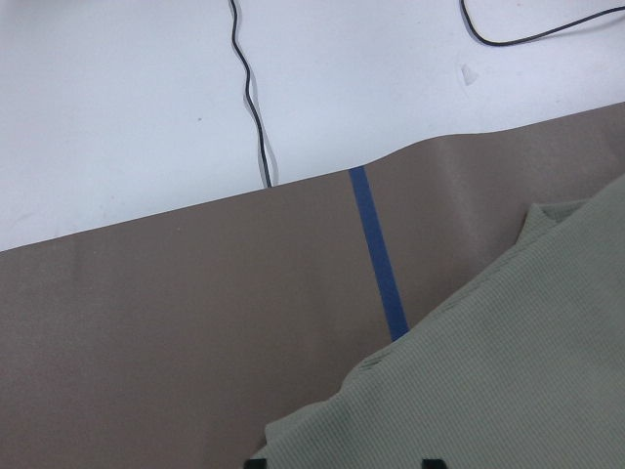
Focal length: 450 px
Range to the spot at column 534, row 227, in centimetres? The spot at column 534, row 227 sits about 27.3 centimetres away.
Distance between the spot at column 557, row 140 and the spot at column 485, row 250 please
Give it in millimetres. I'd say 95 millimetres.
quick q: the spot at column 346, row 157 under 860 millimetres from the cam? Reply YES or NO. YES.
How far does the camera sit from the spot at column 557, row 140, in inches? Its depth is about 11.7 inches.
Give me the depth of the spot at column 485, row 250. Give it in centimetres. Somewhere near 27.0 centimetres.
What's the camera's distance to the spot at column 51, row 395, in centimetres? Around 25.9 centimetres.
